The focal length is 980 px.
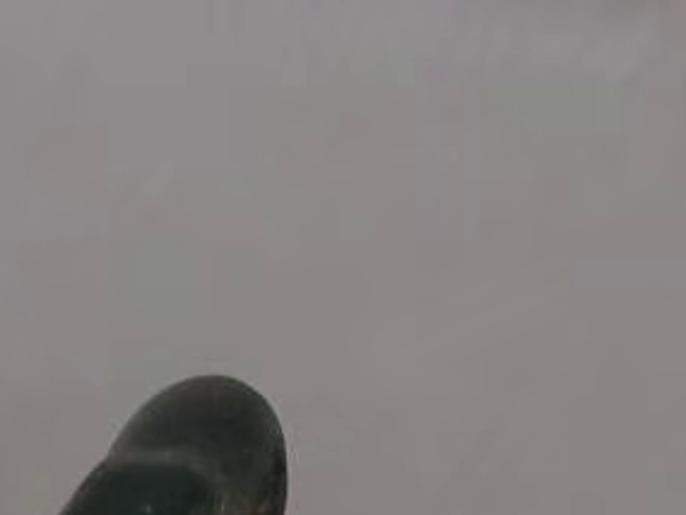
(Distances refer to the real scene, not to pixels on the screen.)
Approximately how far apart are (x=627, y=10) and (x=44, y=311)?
0.161 m

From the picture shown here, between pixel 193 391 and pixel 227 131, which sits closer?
pixel 193 391

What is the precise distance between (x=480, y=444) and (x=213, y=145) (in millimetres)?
104

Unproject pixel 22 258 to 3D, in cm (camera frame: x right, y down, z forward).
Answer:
(-8.0, 0.1, 25.6)

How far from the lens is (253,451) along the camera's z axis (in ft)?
0.299

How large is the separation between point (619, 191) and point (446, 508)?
10.3cm

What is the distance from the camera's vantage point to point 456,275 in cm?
24.1

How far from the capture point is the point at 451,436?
26.1 centimetres

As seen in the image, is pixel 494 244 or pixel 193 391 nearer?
pixel 193 391

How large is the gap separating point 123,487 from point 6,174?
0.187 meters

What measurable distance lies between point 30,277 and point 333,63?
0.097m

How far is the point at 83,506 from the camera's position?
7.3cm

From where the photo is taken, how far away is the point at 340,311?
250 millimetres

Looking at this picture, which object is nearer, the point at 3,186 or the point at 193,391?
the point at 193,391

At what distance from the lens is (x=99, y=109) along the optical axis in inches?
9.30

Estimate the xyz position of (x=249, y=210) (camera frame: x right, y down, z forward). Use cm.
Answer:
(-2.2, -1.1, 24.2)

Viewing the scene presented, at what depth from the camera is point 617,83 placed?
21.5 cm

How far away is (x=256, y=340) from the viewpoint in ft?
0.842

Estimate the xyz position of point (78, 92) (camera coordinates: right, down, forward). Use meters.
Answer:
(-0.060, -0.037, 0.235)

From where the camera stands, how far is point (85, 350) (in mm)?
265
